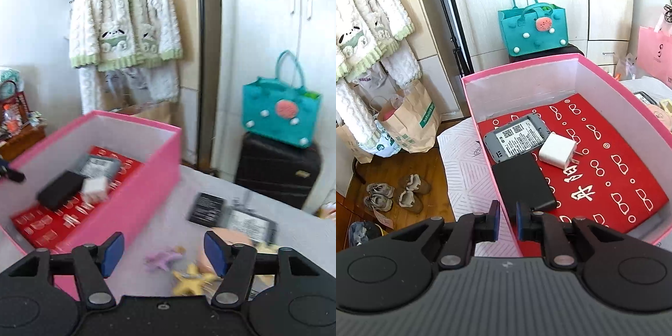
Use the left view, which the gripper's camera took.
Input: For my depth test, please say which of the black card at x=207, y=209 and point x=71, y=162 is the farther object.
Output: point x=71, y=162
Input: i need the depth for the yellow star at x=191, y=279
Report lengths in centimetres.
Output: approx. 24.3 centimetres
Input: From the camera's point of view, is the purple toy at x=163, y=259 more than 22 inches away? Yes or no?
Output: no
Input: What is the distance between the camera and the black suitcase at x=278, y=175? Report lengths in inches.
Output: approx. 31.6 inches
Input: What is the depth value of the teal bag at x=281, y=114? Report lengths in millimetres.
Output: approx. 709 millimetres
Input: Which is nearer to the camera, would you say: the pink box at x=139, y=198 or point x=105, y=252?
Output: point x=105, y=252
